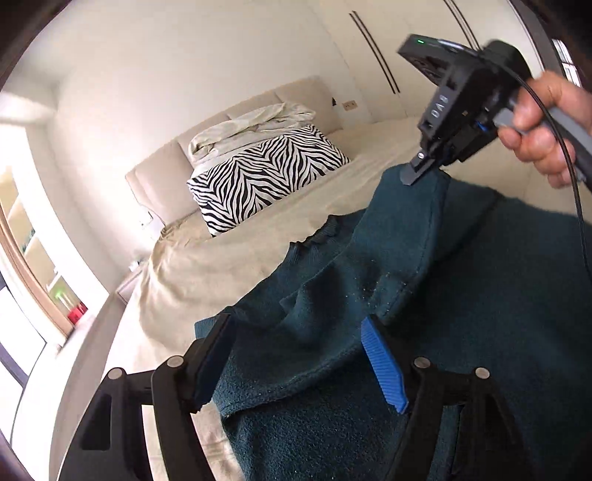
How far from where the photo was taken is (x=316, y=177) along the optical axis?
2.562 feet

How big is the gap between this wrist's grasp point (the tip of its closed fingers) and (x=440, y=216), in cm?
16.9

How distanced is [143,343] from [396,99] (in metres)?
2.413

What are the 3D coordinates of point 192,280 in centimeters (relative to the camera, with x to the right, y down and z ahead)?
(-27.0, 6.4, 54.5)

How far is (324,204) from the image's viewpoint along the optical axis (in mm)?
561

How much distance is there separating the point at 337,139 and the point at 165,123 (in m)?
1.354

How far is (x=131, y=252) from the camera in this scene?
1628 millimetres

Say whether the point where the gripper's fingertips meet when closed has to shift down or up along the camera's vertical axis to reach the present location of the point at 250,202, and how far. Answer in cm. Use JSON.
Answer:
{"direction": "up", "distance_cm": 21.6}

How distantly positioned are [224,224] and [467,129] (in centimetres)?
74.6

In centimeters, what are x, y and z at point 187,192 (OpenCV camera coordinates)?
(-80.7, -47.6, 151.0)

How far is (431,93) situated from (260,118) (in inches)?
59.61

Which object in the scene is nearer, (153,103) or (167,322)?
(167,322)

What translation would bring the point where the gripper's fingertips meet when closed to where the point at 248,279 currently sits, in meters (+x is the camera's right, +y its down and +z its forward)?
(-0.091, 0.010, 0.295)

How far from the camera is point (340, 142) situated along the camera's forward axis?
123.0cm

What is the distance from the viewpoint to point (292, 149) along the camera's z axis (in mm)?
788

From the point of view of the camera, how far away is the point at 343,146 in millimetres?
1101

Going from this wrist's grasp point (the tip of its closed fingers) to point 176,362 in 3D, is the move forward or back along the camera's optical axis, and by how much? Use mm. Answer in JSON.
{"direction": "back", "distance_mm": 60}

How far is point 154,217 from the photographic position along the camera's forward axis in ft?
5.209

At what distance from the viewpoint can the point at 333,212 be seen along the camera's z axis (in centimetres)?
49.8

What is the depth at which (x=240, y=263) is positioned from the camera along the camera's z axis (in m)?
0.498

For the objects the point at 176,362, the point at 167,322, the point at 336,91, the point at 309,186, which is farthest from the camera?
the point at 336,91

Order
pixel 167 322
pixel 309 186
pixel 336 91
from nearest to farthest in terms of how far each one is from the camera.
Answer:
pixel 167 322
pixel 309 186
pixel 336 91

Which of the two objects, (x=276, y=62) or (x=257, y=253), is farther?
(x=276, y=62)

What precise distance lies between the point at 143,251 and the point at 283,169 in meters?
1.597

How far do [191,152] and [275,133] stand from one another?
38.2cm

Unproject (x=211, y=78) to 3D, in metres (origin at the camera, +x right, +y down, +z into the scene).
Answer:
(-0.699, -1.467, 1.351)

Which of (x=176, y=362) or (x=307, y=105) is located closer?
(x=176, y=362)
